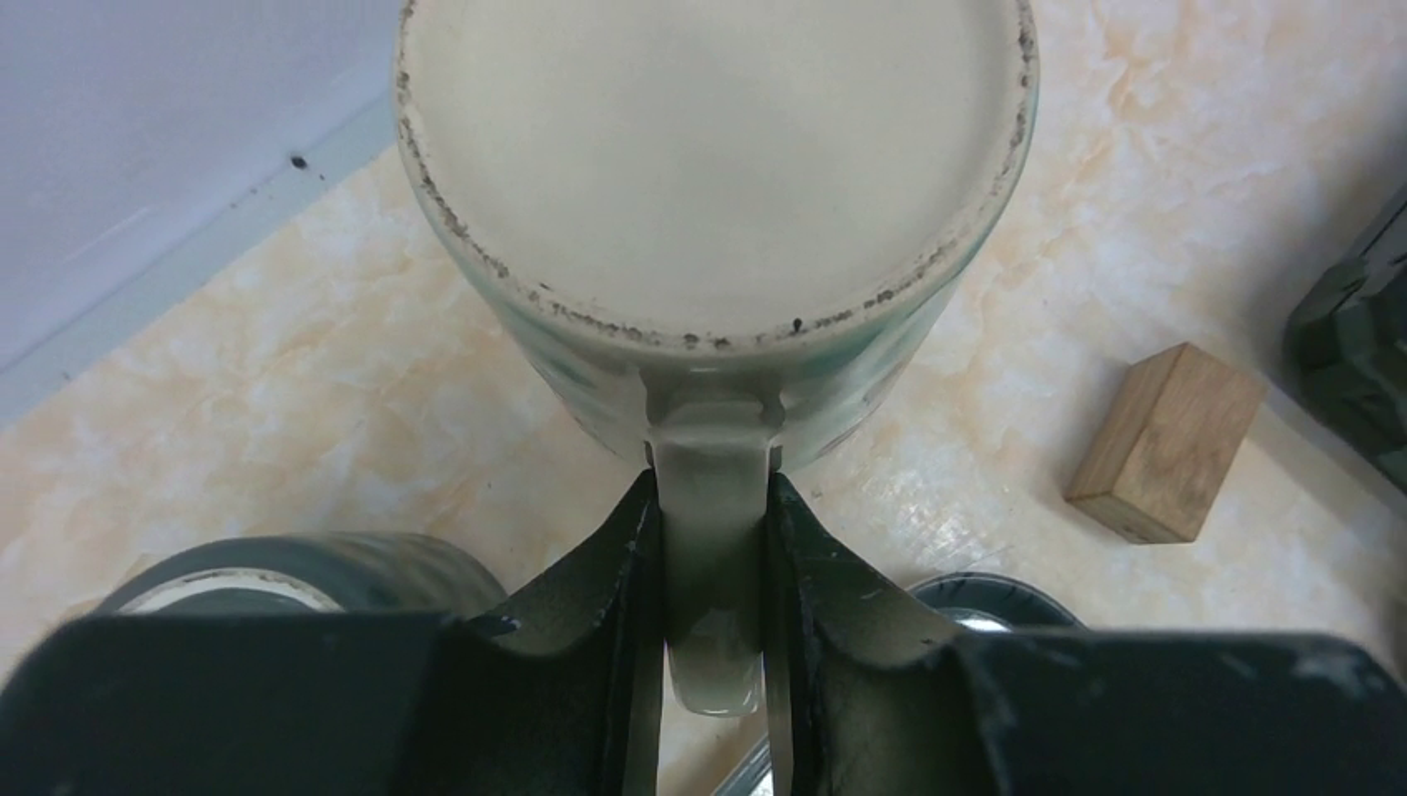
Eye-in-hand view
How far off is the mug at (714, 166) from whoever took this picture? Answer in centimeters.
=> 7.7 cm
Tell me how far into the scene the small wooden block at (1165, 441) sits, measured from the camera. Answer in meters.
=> 0.226 m
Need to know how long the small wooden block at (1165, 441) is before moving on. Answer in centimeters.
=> 6.6 cm
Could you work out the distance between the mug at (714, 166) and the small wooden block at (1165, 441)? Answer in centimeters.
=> 21.0 cm
